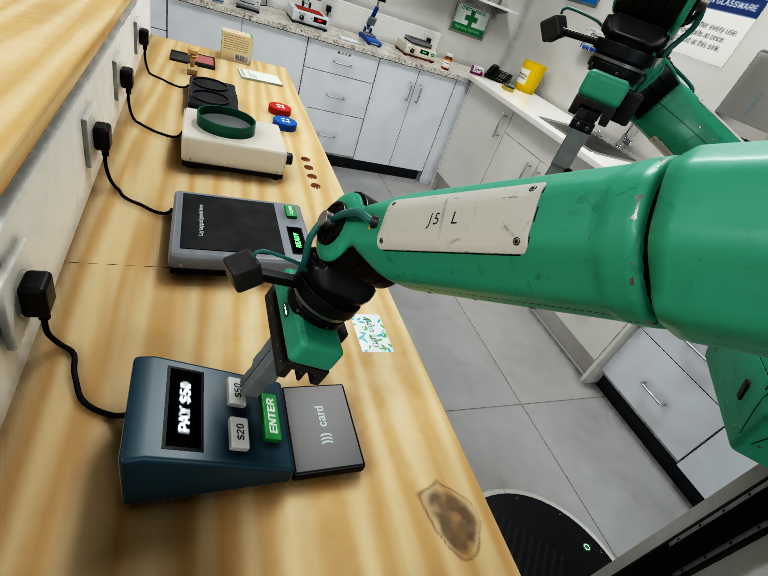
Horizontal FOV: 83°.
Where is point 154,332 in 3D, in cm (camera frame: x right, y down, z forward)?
(-30.8, 6.0, 57.8)

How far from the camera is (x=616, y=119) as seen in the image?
51.6cm

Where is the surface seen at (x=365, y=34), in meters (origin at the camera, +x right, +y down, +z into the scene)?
(-0.131, -1.797, 3.058)

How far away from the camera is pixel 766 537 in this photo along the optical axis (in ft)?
2.223

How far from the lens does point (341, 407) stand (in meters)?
0.551

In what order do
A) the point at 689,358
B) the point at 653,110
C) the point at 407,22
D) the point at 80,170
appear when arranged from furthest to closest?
the point at 407,22
the point at 689,358
the point at 653,110
the point at 80,170

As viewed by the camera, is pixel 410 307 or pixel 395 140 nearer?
pixel 410 307

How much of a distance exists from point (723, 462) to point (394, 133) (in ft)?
9.130

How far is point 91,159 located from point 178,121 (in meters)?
0.445

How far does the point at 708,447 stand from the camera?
1.703 metres

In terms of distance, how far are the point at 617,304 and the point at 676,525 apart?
38.51 inches

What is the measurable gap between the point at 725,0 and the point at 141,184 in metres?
2.884

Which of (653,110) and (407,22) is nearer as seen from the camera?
(653,110)

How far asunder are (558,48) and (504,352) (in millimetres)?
2422

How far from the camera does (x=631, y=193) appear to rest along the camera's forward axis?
0.176 m

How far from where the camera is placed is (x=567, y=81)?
311.3 centimetres

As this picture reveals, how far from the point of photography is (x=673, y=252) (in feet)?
0.519

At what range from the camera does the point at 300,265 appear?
375 millimetres

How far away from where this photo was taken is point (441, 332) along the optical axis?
7.204ft

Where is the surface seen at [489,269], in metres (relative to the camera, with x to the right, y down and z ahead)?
(0.058, -0.010, 0.238)

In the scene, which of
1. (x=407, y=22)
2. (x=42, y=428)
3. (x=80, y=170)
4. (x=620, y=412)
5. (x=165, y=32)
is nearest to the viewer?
(x=42, y=428)

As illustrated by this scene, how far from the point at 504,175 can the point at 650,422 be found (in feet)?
5.437

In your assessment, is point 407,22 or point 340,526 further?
point 407,22
